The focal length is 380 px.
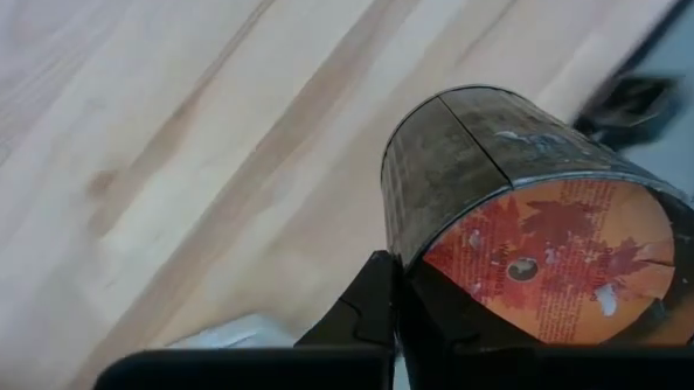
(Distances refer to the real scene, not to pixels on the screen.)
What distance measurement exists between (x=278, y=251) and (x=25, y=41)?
17.4 centimetres

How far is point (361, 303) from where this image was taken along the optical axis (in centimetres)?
7.3

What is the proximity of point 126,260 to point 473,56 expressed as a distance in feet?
0.862

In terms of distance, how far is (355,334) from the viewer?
61 millimetres

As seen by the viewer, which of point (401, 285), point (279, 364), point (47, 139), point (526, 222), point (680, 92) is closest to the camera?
point (279, 364)

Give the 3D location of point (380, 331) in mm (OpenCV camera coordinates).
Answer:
(6, 23, 62)

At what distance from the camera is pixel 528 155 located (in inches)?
3.50

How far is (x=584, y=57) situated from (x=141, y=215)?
337 mm

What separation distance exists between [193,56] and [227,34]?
2.2 centimetres

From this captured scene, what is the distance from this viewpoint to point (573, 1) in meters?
0.273

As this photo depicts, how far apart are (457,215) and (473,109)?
55 millimetres

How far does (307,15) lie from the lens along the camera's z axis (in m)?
0.220

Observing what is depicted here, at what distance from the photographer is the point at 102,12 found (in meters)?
0.189

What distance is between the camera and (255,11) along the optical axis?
21.1 cm

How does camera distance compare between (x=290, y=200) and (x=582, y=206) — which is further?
(x=290, y=200)

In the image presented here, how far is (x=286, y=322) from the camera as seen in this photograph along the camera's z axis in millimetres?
280

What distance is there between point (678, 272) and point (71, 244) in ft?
0.903

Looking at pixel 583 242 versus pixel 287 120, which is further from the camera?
pixel 287 120

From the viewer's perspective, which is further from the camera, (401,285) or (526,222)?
(526,222)

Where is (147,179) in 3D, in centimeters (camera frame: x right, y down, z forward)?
(-11.5, -0.9, 22.0)

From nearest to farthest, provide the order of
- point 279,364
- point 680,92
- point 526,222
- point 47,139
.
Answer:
point 279,364
point 526,222
point 47,139
point 680,92

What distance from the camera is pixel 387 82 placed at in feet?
0.812

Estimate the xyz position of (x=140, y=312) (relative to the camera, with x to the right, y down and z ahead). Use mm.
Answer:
(-132, 76, 242)
